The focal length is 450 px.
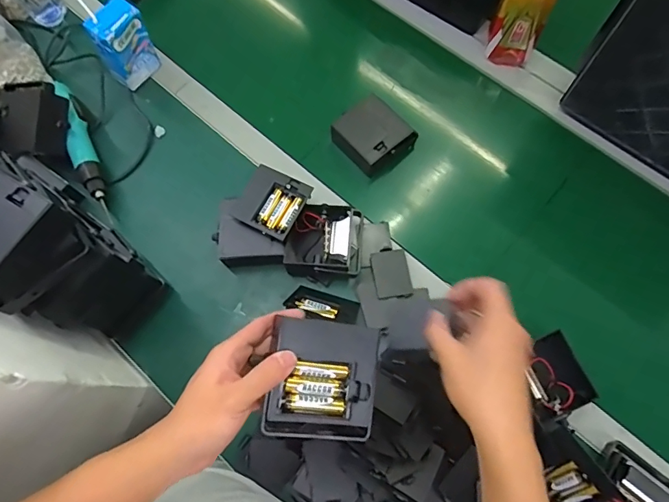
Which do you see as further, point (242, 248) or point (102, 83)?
point (102, 83)

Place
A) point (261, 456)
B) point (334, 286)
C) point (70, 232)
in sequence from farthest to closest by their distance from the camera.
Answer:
1. point (334, 286)
2. point (261, 456)
3. point (70, 232)

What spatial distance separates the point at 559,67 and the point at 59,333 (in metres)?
0.738

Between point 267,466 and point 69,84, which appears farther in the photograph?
point 69,84

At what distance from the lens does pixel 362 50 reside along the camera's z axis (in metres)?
0.842

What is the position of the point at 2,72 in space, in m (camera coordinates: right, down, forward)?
(-0.480, -0.258, 0.654)

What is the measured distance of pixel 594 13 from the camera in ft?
1.943

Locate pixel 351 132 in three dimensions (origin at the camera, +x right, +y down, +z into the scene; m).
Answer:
(0.024, -0.164, 0.627)

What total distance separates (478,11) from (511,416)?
614 millimetres

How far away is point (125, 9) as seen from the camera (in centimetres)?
61.1

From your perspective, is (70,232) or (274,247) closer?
(70,232)

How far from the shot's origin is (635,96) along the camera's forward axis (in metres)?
0.560

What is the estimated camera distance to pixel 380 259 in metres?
0.591

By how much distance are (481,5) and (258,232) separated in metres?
0.485

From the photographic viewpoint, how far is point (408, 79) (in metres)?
0.798

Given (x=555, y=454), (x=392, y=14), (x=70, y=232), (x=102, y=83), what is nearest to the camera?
(x=70, y=232)

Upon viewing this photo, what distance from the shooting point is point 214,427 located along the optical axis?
0.326 metres

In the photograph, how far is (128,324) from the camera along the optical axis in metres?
0.548

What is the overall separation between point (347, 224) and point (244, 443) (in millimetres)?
289

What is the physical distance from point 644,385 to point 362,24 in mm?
873

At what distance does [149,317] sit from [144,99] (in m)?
0.335

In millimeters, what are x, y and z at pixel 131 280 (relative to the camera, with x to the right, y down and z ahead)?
(-226, 33, 502)

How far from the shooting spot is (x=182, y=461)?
1.070ft
